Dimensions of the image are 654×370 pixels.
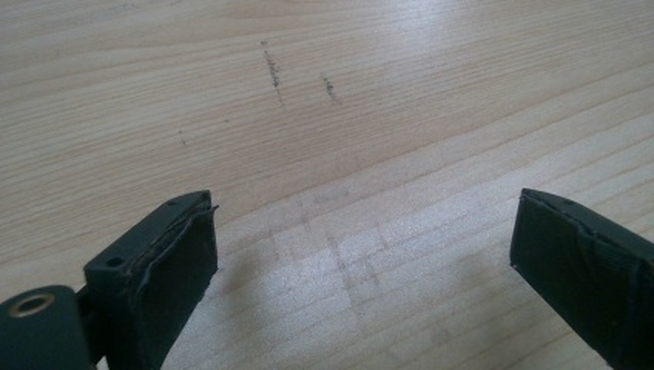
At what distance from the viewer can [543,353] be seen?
0.316 ft

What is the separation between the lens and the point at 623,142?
0.418ft

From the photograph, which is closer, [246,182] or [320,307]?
[320,307]

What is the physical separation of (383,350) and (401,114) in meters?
0.087

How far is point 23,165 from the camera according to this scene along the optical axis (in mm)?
131

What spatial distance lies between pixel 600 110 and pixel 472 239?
0.082 meters

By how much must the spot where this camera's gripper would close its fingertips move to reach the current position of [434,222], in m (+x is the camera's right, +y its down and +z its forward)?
(0.027, 0.006, 0.002)

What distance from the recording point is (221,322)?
0.339 ft

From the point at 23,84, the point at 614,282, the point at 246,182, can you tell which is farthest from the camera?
the point at 23,84

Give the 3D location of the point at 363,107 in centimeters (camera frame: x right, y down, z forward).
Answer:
(1.5, -3.2, 13.9)

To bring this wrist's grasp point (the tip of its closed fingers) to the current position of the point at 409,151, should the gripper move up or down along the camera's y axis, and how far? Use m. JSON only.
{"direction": "up", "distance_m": 0.020}

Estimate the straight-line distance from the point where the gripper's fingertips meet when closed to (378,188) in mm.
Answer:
14

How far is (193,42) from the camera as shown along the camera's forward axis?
15.9 cm

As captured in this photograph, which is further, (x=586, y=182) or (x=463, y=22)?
(x=463, y=22)

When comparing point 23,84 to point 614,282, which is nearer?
point 614,282

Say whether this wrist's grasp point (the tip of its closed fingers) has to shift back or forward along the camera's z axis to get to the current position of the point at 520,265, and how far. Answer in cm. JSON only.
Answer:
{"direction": "back", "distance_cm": 2.5}

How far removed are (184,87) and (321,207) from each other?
3.30 inches

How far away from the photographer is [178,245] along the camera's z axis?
69mm

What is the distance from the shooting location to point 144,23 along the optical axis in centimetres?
16.5

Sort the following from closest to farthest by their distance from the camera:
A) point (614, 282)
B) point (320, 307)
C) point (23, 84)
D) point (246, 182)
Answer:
point (614, 282), point (320, 307), point (246, 182), point (23, 84)

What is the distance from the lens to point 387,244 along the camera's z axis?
11.3 centimetres

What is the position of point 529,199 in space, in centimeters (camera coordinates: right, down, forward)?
(4.9, 0.3, 8.0)

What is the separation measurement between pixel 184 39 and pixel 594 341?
0.606 ft

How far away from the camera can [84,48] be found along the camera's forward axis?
159 mm

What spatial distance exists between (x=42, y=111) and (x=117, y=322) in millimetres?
135

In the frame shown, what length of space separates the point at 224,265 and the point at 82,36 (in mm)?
142

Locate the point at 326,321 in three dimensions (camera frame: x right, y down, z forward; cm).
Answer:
(0.0, 4.2, 10.2)
